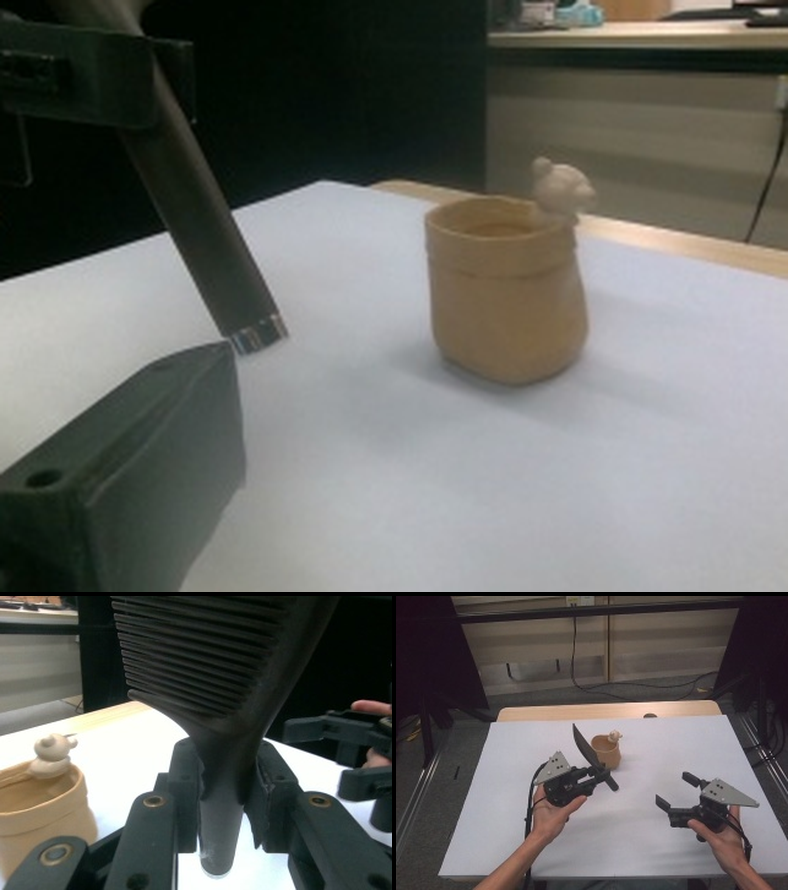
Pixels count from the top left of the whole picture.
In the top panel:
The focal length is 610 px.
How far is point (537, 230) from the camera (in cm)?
29.7
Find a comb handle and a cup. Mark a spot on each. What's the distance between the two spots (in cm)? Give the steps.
Comb handle: at (196, 224), depth ≈ 17.2 cm
Cup: at (510, 286), depth ≈ 28.2 cm
Difference across the image ≈ 9.6 cm
Depth difference = 28.2 - 17.2 = 11.0 cm
Straight-line distance = √(difference across the image² + depth difference²) = √(9.6² + 11.0²) = 14.6 cm
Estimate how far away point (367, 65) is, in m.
1.256
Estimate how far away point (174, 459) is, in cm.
7.1
